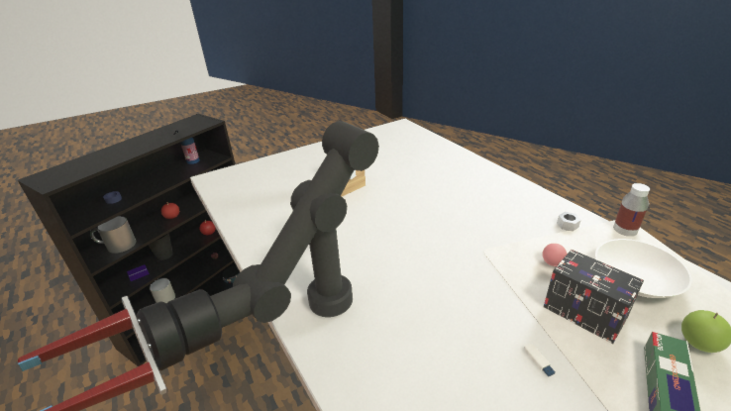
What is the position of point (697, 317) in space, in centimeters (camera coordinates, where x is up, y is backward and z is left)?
(-16.2, -56.7, -48.1)

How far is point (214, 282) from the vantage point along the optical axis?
6.431 feet

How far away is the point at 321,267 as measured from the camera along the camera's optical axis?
634mm

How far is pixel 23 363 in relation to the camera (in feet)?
1.45

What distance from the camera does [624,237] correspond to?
804mm

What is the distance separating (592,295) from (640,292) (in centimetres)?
11.8

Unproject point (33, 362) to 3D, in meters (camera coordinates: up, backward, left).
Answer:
(-0.165, -0.451, 0.348)

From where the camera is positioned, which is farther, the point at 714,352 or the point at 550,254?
the point at 550,254

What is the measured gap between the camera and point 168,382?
1544mm

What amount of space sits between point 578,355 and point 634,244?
0.944 feet

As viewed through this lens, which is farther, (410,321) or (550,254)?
(550,254)

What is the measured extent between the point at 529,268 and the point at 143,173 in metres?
1.42

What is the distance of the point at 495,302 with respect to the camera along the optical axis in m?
0.68

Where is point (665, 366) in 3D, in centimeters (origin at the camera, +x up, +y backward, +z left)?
(-21.3, -52.0, -39.5)

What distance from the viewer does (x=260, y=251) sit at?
830mm

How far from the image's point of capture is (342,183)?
1.899ft

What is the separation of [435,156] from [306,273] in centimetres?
55.2

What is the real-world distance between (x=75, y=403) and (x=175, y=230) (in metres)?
1.42

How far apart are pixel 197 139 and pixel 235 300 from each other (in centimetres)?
134.3

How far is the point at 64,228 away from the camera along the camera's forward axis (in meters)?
1.26
